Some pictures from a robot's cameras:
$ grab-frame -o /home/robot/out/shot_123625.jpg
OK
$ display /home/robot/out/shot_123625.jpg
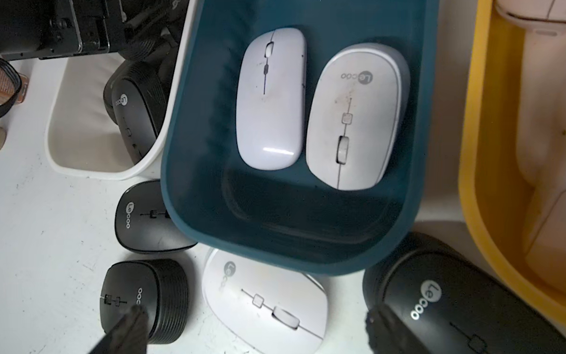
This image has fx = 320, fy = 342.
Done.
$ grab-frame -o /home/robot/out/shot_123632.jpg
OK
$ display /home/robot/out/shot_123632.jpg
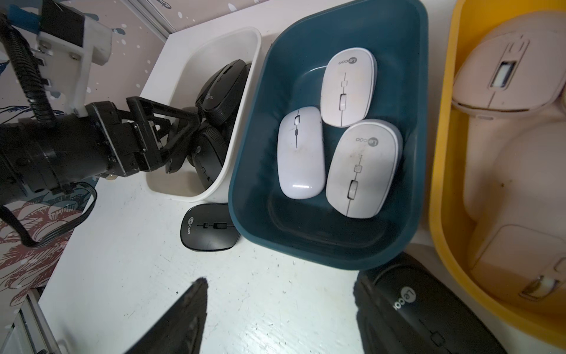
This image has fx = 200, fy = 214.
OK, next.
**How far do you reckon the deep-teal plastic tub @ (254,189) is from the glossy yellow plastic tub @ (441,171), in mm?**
167

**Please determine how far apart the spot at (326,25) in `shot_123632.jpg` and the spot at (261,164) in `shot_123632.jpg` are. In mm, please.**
168

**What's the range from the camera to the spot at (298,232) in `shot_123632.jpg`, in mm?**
221

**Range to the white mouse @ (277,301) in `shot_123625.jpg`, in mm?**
212

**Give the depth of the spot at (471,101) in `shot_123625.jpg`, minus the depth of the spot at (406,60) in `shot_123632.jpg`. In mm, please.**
-65

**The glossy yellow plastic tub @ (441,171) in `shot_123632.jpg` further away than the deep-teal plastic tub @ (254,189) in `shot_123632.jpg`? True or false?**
false

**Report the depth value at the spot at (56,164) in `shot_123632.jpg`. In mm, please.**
166

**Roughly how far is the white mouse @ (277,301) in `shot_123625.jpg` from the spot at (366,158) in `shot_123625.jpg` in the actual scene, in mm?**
101

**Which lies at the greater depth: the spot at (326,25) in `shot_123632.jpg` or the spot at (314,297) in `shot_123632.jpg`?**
spot at (326,25) in `shot_123632.jpg`

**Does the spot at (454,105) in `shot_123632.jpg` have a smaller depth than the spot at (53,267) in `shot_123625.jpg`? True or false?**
true

